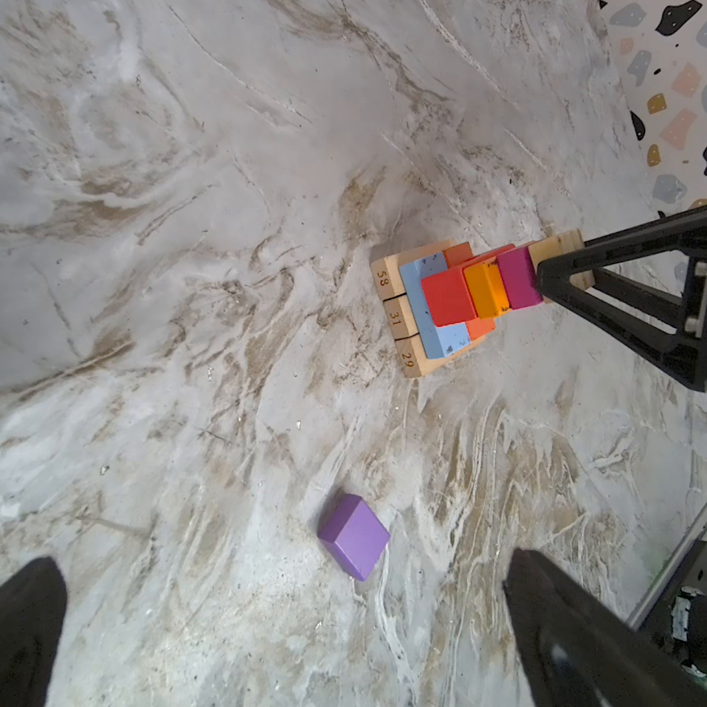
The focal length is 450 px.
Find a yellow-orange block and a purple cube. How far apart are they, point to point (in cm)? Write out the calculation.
Yellow-orange block: pixel (484, 281), depth ≈ 24.9 cm
Purple cube: pixel (351, 533), depth ≈ 24.6 cm
Gap in the image plane ≈ 14.7 cm
Depth gap = 24.9 − 24.6 = 0.3 cm
Straight-line distance = √(gap in the image plane² + depth gap²) = √(14.7² + 0.3²) = 14.7 cm
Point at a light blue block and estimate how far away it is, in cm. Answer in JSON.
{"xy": [445, 342], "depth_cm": 28.7}
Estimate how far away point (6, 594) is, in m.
0.082
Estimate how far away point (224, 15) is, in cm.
27.2
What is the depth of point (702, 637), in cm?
40.8
